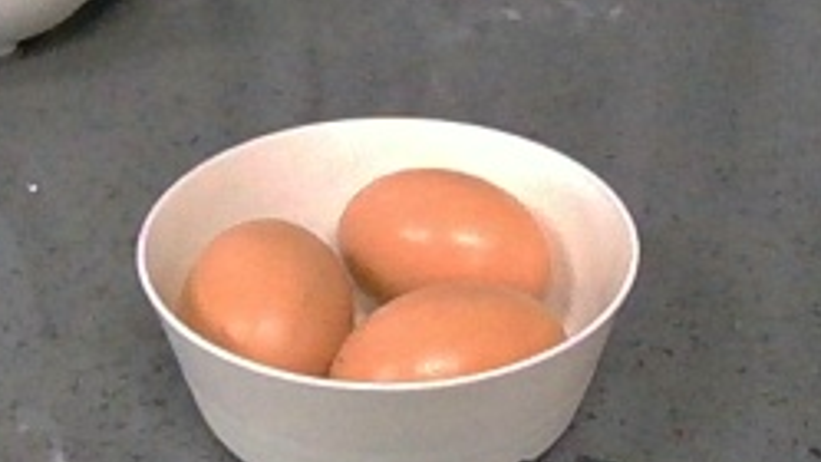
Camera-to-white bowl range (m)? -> 0.279 m
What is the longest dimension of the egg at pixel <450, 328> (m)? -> 0.049 m
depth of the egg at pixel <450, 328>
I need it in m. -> 0.288 m
